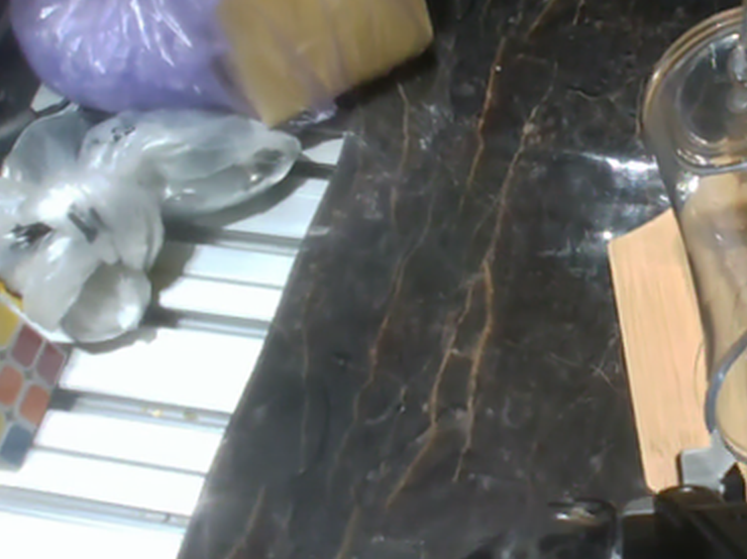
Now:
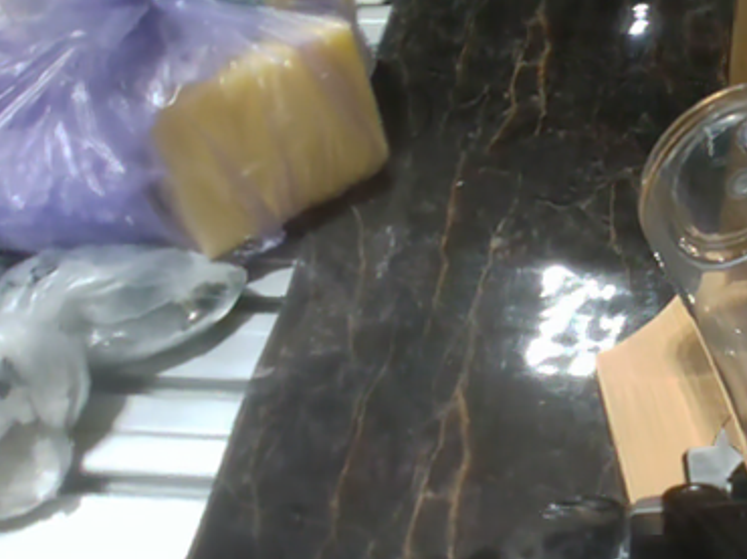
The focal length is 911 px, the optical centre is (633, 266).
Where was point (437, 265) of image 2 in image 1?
[472, 145]
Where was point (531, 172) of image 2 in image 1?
[567, 60]
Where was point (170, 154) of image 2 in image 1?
[232, 31]
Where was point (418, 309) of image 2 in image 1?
[454, 186]
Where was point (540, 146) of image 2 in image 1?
[576, 34]
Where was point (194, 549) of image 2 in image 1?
[253, 382]
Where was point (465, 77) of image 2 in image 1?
out of view
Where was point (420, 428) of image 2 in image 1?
[449, 294]
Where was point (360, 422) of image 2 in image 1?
[397, 284]
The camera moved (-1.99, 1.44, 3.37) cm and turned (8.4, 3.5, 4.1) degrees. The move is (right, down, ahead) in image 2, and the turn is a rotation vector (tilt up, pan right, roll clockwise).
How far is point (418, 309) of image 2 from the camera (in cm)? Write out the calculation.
Same point in image 1: (454, 186)
Lens distortion: small
With the camera's turn undone = (454, 186) rotated by (-8.4, -3.5, -4.1) degrees = (395, 335)
Shift in y = 335 − 309 = 26 px
Pixels from centre = 335 − 266 = 69 px
Depth = (focal length × move down − pixels from centre × move ahead) ÷ shift = (911 × 1.44 − 69 × 3.37) ÷ 26 = (1311.84 − 232.53) ÷ 26 = 1079.31 ÷ 26 = 41.5 cm
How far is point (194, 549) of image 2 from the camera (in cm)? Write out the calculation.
Same point in image 1: (253, 382)
Lens distortion: small
With the camera's turn undone = (253, 382) rotated by (-8.4, -3.5, -4.1) degrees = (187, 558)
Shift in y = 558 − 549 = 9 px, too small to triangulate
Depth by eye ≈ 34.0 cm
